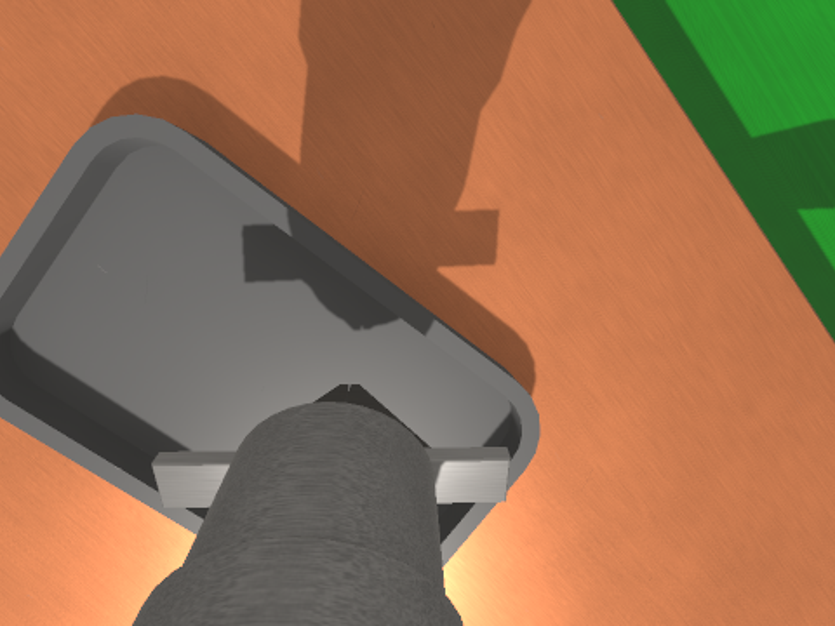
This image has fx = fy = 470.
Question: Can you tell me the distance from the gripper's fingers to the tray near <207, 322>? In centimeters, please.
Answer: 7.0 centimetres

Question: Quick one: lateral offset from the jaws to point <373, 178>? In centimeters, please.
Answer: 0.9 centimetres to the right

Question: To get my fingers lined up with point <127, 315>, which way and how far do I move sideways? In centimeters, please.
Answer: 9.4 centimetres to the left

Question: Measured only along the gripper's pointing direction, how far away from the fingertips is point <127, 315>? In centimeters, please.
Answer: 2.8 centimetres

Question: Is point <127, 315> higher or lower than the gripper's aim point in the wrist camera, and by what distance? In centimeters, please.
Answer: 2.1 centimetres up

